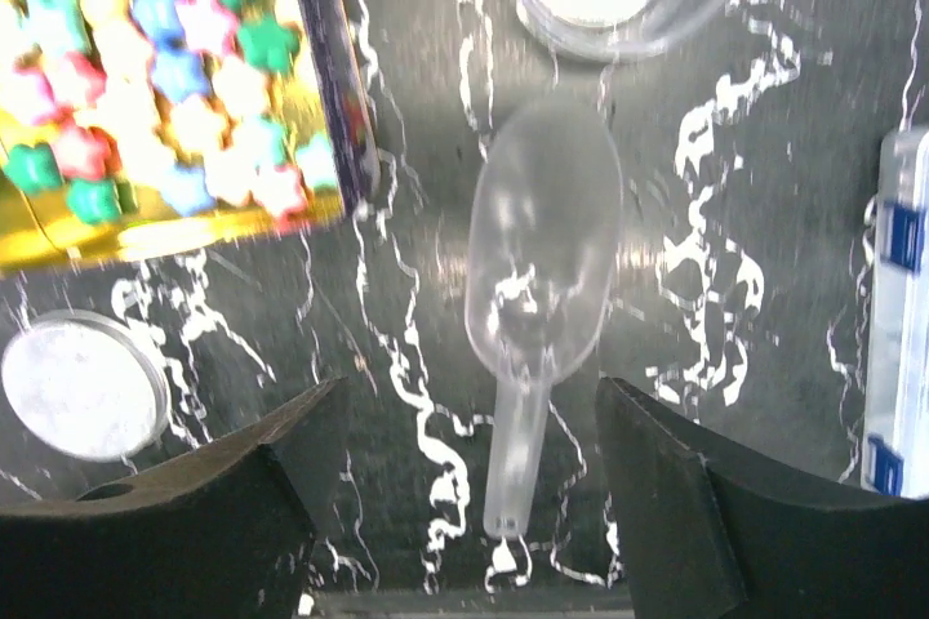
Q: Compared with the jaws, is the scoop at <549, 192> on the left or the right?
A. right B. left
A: A
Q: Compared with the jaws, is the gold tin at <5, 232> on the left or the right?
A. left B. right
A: A
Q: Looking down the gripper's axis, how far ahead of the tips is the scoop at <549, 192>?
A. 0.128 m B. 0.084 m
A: A
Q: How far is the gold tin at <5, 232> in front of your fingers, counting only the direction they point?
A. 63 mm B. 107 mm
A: B
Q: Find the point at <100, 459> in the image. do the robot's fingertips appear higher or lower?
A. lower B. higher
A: B
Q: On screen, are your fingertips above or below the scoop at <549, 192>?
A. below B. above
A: A
